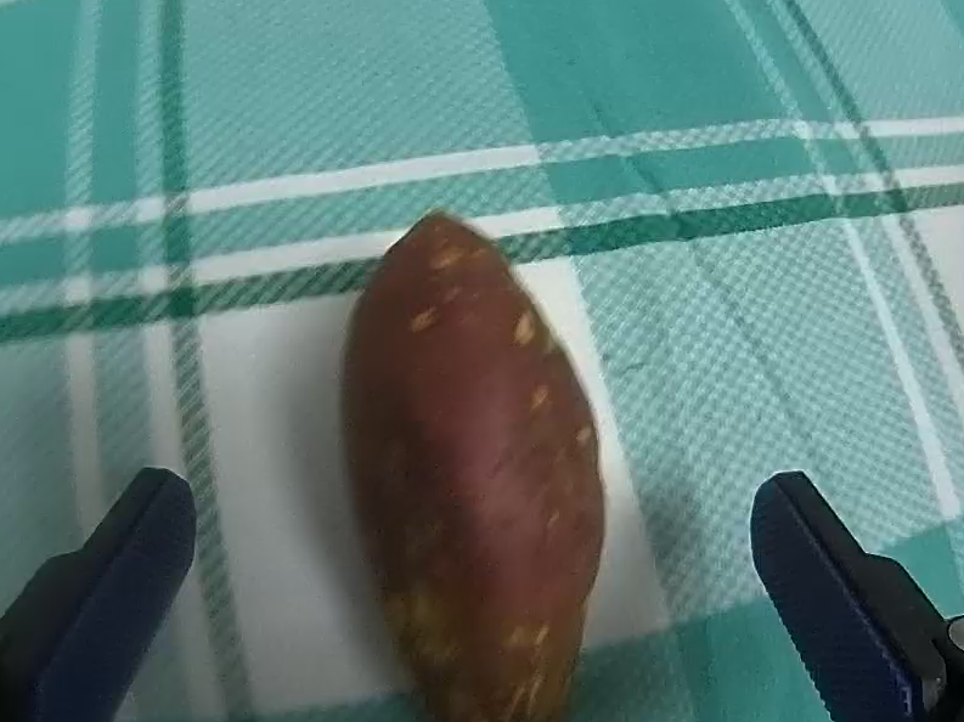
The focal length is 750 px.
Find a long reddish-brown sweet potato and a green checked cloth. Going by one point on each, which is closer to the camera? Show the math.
Long reddish-brown sweet potato: at (471, 435), depth ≈ 10.0 cm
Green checked cloth: at (748, 13), depth ≈ 19.5 cm
Depths: 10.0 < 19.5
Closer: long reddish-brown sweet potato
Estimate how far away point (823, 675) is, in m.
0.081
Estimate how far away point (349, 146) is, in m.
0.160
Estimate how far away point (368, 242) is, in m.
0.151
